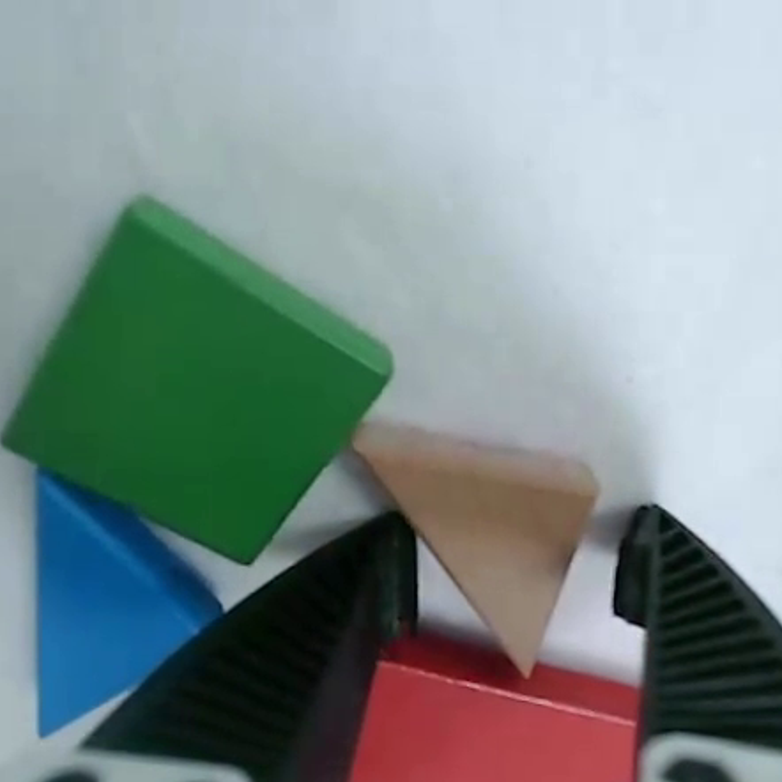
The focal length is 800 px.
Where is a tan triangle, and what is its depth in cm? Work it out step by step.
Location: (487, 524)
Endpoints: (436, 557), (569, 456)
Apparent size = √((569 - 436)² + (557 - 456)²) = 167 px
Real size ≈ 2.8 cm
Depth = focal length · real size / apparent size = 800 · 2.8 / 167 = 13.4 cm
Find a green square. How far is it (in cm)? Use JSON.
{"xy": [191, 406], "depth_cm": 11.7}
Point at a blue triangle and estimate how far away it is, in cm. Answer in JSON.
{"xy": [99, 597], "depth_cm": 13.3}
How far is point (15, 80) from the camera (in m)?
0.103
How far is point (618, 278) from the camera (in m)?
0.121
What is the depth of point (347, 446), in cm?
13.1
